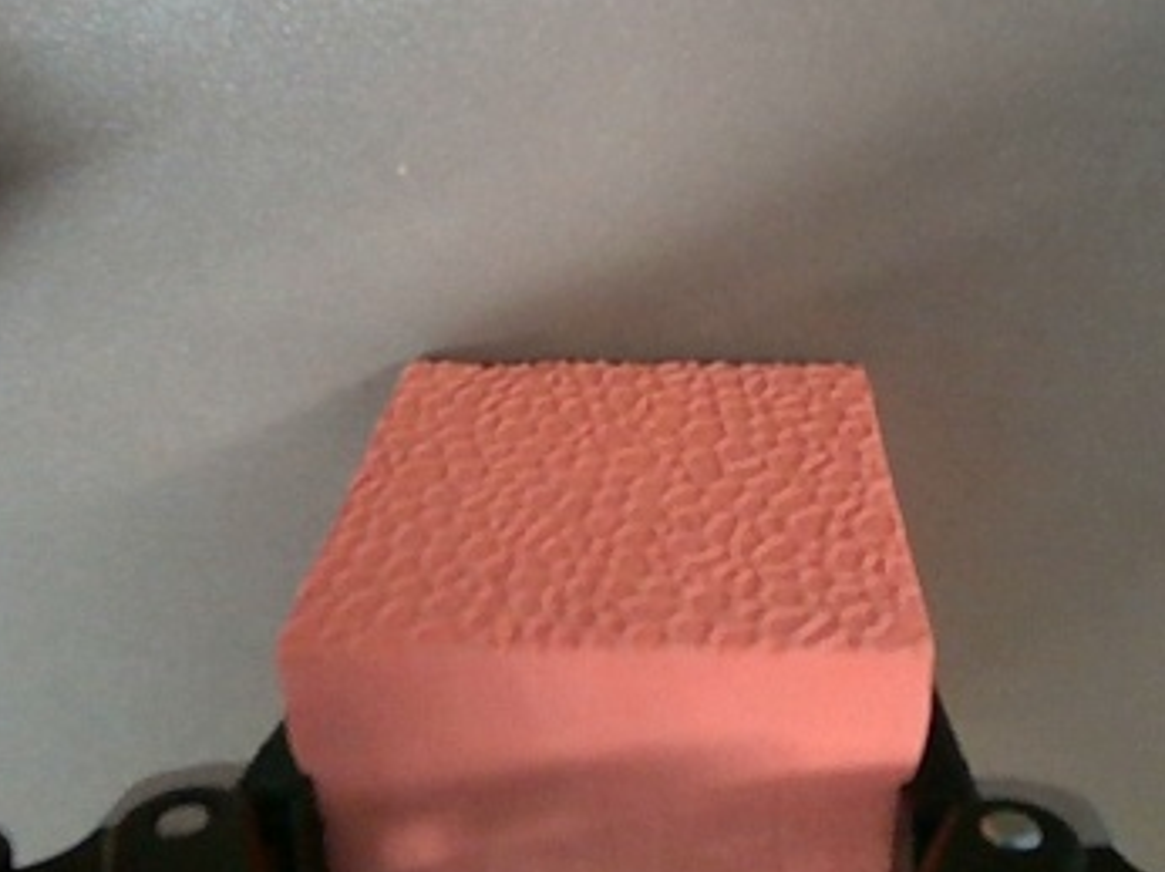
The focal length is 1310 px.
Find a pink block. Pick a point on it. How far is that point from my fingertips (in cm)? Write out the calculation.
Where the fingertips would meet: at (628, 743), depth ≈ 16.4 cm
Pink block: at (607, 641), depth ≈ 11.7 cm
Ahead = object depth - fingertip depth = 11.7 - 16.4 = -4.7 cm
Right of the fingertips ≈ 0.1 cm
Down from the fingertips ≈ -2.7 cm
Straight-line distance = √(ahead² + right² + down²) = √((-4.7)² + 0.1² + (-2.7)²) = 5.4 cm
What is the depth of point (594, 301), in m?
0.17
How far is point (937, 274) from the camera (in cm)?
16.8
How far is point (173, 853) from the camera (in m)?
0.11
